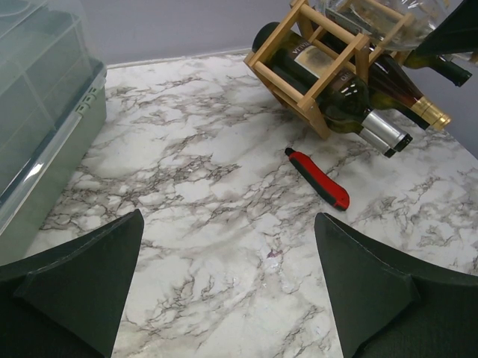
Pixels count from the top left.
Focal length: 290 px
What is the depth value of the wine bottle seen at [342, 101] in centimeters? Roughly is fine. ~43 cm
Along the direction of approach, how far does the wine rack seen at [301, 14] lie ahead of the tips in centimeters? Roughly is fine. ~39 cm
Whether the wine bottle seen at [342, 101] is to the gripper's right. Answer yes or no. Yes
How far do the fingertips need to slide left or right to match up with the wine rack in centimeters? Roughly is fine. 10 cm to the right
